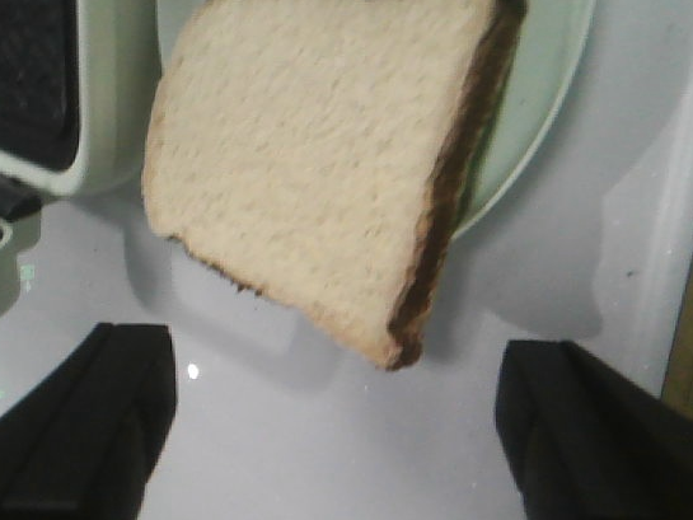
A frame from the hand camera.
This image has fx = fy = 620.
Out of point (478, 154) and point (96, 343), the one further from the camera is point (478, 154).
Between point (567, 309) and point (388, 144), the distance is 7 cm.
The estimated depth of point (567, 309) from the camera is 18 cm.
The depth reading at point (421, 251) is 17 cm.
